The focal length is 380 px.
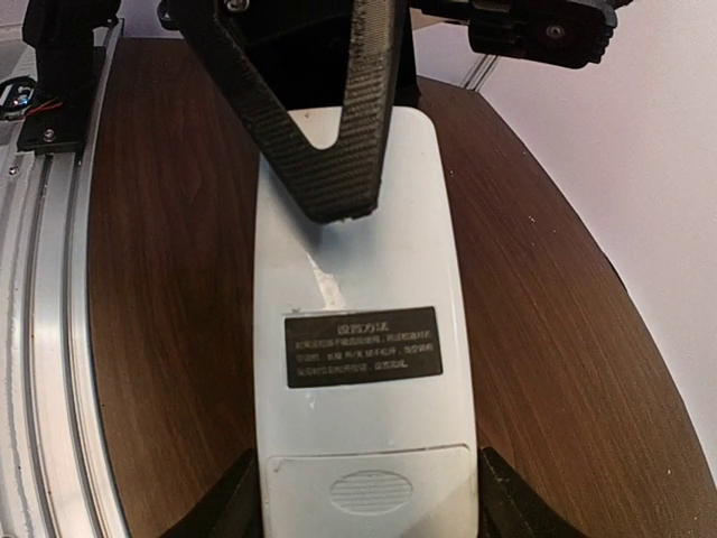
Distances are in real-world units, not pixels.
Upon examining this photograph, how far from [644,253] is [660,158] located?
0.559 ft

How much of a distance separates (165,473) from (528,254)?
1.450 feet

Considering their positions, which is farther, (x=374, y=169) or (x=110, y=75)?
(x=110, y=75)

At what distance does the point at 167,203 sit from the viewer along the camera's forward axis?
276 mm

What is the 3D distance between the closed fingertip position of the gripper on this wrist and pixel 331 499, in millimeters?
20

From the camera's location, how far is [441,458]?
78 millimetres

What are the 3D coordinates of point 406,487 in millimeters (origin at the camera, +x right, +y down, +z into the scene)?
(9, 49, 75)

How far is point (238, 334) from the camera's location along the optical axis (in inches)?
9.57

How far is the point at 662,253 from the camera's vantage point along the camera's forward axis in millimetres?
513

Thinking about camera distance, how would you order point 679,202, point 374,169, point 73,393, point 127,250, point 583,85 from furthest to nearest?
point 583,85, point 679,202, point 127,250, point 73,393, point 374,169

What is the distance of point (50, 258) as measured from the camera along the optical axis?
0.206m

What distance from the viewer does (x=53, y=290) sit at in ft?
0.643

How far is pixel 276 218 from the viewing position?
3.72 inches

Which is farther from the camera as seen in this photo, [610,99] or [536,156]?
[536,156]

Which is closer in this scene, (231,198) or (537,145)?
(231,198)

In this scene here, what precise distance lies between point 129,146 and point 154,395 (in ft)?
0.746

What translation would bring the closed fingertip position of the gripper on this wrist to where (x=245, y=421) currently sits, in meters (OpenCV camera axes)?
(-0.074, 0.040, 0.120)

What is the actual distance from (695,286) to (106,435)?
762 millimetres

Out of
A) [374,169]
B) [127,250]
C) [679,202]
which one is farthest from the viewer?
[679,202]

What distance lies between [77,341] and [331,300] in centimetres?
20.3

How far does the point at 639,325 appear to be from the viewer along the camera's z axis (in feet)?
1.631

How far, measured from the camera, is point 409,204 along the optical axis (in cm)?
9.7

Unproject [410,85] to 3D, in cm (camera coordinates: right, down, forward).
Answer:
(1.9, -7.4, 14.3)

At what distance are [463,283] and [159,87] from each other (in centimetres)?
39.1

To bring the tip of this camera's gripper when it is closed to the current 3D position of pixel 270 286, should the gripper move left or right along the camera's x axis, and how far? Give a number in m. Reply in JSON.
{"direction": "left", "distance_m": 0.024}

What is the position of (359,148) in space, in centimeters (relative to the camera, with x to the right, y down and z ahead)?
(-0.1, -2.5, 7.8)

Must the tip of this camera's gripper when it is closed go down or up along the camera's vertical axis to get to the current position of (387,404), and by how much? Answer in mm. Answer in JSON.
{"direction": "up", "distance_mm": 24}
